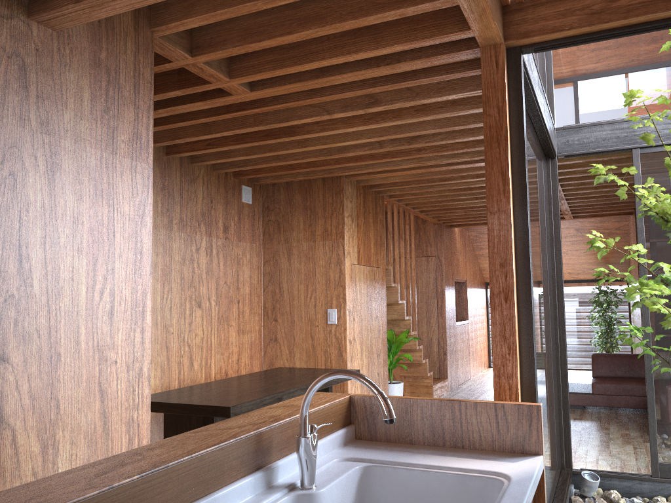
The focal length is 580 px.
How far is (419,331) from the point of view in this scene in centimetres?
807

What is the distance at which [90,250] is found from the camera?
1.94 m

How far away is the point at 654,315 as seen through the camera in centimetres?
400

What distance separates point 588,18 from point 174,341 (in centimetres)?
326

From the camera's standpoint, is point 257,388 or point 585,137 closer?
point 257,388

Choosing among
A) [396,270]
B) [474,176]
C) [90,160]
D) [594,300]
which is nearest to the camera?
[90,160]

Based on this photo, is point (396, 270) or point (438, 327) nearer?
point (396, 270)

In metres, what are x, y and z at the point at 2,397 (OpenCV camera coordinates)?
(-0.96, 0.40, 1.64)

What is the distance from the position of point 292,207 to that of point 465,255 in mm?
4747

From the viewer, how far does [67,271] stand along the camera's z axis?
1.86 m

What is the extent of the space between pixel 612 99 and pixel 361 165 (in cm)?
193

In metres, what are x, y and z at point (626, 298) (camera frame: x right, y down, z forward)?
(1.55, 0.24, 3.20)

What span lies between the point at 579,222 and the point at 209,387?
700 cm

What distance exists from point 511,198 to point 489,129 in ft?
1.00

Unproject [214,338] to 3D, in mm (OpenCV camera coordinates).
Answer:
(-1028, 658, 4578)

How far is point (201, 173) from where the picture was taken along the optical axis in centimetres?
453

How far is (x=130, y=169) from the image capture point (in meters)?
2.13

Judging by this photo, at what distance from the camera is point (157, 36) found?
2.32 m

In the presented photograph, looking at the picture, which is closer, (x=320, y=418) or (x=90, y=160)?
(x=320, y=418)

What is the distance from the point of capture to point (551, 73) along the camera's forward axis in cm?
437

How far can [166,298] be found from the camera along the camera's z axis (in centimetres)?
410

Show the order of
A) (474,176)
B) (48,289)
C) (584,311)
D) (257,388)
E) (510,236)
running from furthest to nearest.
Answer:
(584,311)
(474,176)
(257,388)
(510,236)
(48,289)

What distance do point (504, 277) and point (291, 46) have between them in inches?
55.2
